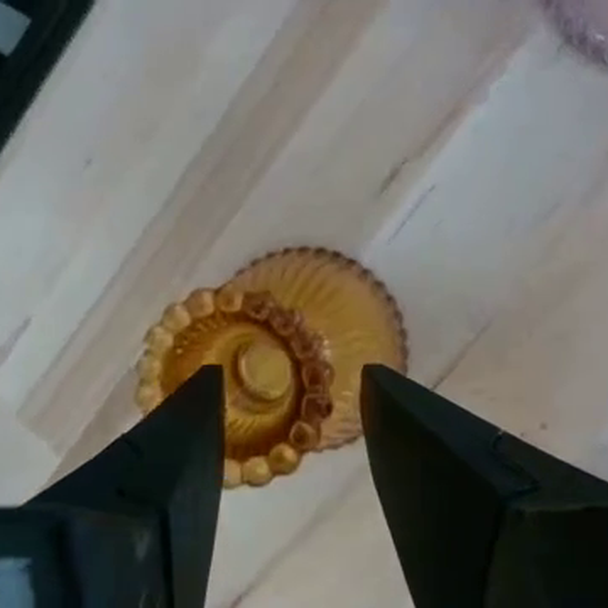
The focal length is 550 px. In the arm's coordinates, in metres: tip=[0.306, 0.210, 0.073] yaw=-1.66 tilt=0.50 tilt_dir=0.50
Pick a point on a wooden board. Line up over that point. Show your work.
Wooden board: pixel (553, 191)
Going straight down, the gripper lands at: (341, 371)
Offset right in the image ≈ 0.062 m
Offset up in the image ≈ 0.055 m
Image right, in the arm's axes = (cos(yaw), sin(yaw)) = (cos(-1.66), sin(-1.66)) = (-0.089, -0.996)
Image up, in the arm's axes = (-sin(yaw), cos(yaw)) = (0.996, -0.089)
Move = offset right × image right + offset up × image up = 0.062 × (-0.089, -0.996) + 0.055 × (0.996, -0.089) = (0.049, -0.067) m
New position = tip + move = (0.306, 0.210) + (0.049, -0.067) = (0.355, 0.143) m
Distance to move = √(0.049² + (-0.067)²) = 0.083 m
Lined up before moving (within 0.02 m)? 0.083 ≥ 0.02, so no
